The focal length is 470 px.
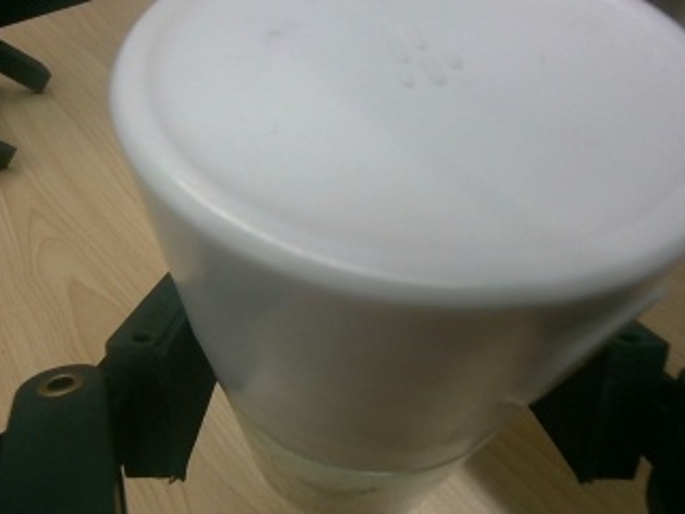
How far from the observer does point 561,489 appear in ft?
0.64

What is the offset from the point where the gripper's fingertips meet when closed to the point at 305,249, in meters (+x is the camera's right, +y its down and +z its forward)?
(-0.008, -0.007, -0.068)

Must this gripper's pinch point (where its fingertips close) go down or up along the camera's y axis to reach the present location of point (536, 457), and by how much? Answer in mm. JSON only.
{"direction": "down", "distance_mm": 79}

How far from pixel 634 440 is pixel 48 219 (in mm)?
322

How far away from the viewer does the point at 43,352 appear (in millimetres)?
230

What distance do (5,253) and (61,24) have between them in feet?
1.05

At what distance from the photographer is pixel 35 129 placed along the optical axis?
13.91 inches

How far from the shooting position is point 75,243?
277 millimetres

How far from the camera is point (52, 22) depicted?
1.531 feet

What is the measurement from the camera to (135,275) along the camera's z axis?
26.2 centimetres

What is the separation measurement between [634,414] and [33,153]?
39.2 cm

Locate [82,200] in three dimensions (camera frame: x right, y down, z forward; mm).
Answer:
(-174, -38, 303)

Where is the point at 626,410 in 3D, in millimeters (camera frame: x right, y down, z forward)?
(46, 25, 77)

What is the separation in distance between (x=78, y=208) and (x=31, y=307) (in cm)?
7.8

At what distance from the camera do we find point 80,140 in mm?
346

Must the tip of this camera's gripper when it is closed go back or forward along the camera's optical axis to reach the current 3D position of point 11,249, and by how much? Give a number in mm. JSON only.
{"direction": "forward", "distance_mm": 160}

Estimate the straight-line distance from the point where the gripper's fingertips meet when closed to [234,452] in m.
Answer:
0.13

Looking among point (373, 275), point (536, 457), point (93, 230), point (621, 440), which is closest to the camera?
point (373, 275)

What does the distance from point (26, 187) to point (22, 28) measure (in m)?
0.26

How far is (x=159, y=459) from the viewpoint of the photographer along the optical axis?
0.08 meters

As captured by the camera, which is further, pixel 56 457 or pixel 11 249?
pixel 11 249

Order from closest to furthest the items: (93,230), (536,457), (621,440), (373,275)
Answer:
(373,275), (621,440), (536,457), (93,230)

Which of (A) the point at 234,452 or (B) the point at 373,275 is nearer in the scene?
(B) the point at 373,275

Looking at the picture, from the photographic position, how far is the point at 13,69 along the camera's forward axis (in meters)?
0.36

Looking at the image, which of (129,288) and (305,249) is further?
(129,288)

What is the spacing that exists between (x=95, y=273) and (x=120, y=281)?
0.059ft

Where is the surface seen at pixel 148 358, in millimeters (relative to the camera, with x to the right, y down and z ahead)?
(-31, 16, 72)
